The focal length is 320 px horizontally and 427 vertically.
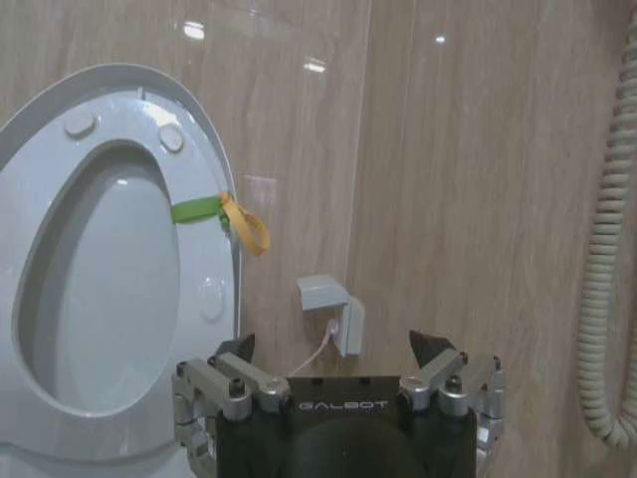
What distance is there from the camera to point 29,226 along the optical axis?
0.440 m

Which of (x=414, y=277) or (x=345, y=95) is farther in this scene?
(x=345, y=95)

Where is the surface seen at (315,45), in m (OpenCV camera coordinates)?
(-0.017, -0.393, 0.839)

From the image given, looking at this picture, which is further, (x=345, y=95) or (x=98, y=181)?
(x=345, y=95)

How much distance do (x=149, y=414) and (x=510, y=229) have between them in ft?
1.661

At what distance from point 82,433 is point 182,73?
615mm

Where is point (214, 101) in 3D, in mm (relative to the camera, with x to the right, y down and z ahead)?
(-269, -269, 800)

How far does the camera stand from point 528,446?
32.8cm

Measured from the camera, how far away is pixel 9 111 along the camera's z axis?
679 millimetres

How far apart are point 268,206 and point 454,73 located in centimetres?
51.7

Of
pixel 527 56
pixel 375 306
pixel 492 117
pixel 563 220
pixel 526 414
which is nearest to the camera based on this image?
pixel 563 220

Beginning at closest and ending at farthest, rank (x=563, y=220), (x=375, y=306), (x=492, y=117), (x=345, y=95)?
(x=563, y=220) < (x=492, y=117) < (x=375, y=306) < (x=345, y=95)

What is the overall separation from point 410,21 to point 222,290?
21.16 inches

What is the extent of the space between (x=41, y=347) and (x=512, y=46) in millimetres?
709

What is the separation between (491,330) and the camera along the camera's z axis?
38.7 centimetres

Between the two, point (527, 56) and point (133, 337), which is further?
point (133, 337)

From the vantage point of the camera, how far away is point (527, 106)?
35.8 cm

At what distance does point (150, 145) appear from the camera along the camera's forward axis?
502 millimetres

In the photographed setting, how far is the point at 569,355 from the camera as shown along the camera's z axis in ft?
0.962

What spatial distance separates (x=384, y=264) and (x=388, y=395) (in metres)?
0.570

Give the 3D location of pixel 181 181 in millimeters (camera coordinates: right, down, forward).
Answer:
(-219, -73, 499)

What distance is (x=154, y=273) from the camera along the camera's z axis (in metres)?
0.519

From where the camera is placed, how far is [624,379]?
0.808 ft
